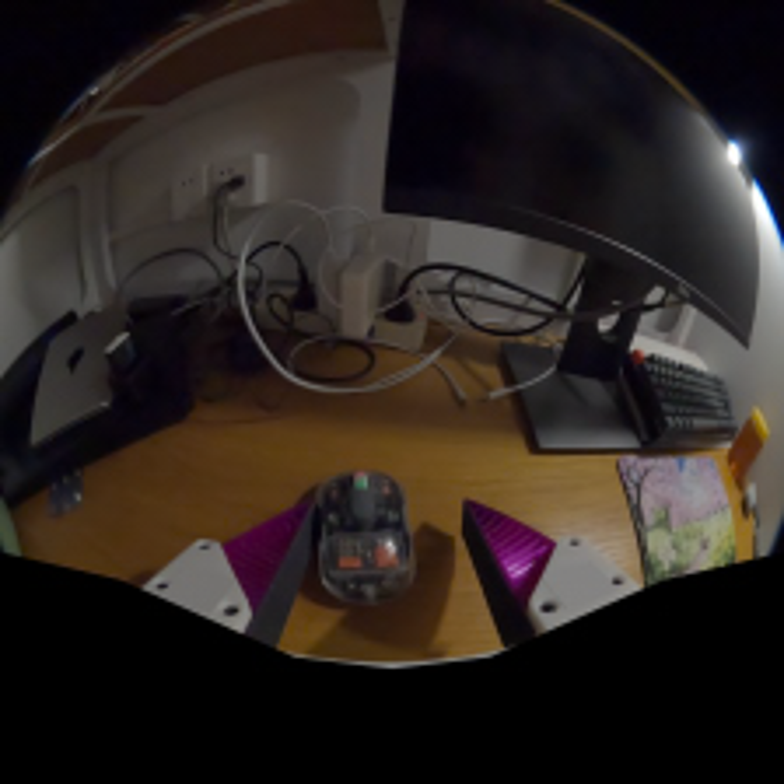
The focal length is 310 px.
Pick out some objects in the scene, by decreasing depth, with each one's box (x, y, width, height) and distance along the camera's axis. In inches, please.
- white wall socket: [172, 168, 34, 52]; 12.3 in
- white wall socket: [210, 154, 60, 52]; 12.2 in
- white power adapter: [340, 252, 45, 88]; 11.6 in

